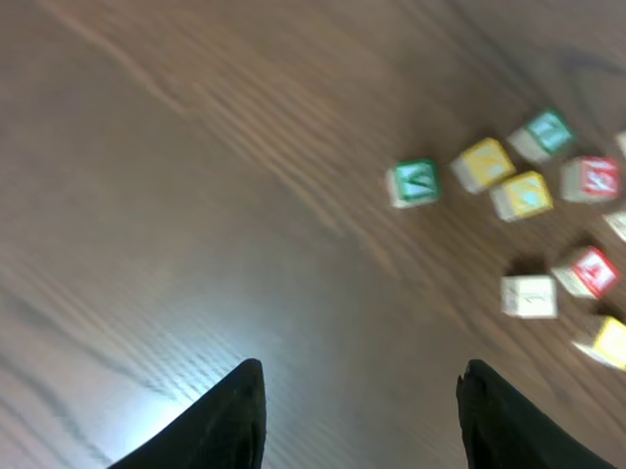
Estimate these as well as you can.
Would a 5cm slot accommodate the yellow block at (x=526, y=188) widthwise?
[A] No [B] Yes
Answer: [B]
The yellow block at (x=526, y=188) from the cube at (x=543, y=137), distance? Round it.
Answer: 5cm.
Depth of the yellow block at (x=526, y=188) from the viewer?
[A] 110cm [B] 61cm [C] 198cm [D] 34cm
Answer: [D]
